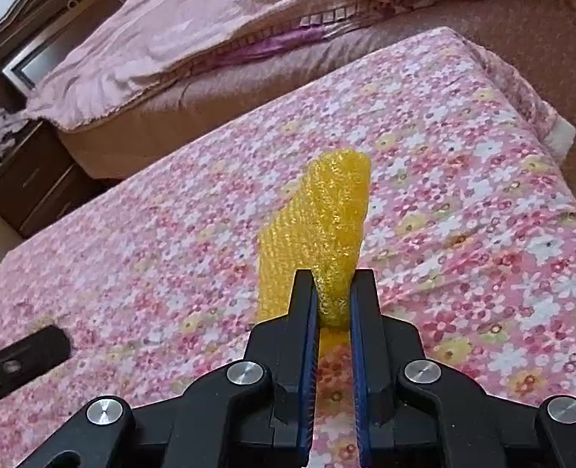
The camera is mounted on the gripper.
The spot at (268, 309) vs the spot at (373, 404), which is nearer the lens? Answer in a sentence.
The closer one is the spot at (373, 404).
So how far away from us is the spot at (32, 285) in this picture? Answer in centimeters. Roughly is fine. Tell me briefly.
About 39 centimeters from the camera.
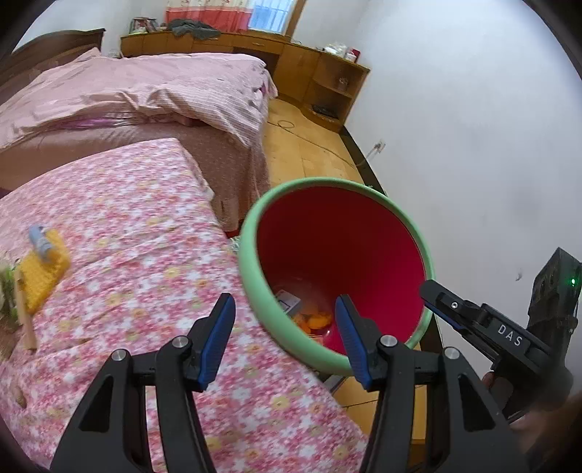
The spot at (170, 308) vs the spot at (350, 98), which is nearer the lens? Answer in a sentence.
The closer one is the spot at (170, 308).
So how far away from us is the spot at (160, 106) in this picture? Answer in centimeters. Roughly is fine. Tell me briefly.
About 48 centimeters from the camera.
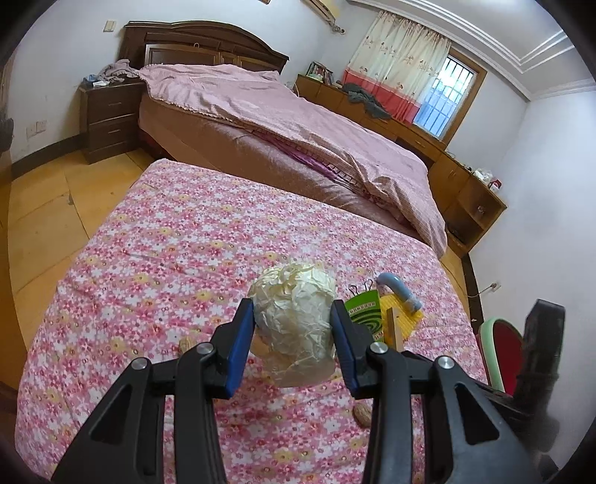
The spot at (361, 428) vs the spot at (127, 135), which is nearer the lens? Answer in a sentence.
The closer one is the spot at (361, 428).
So how far away from us is the spot at (146, 150) in this picture? Answer in centimeters. Roughly is fine. Tell me briefly.
About 121 centimeters from the camera.
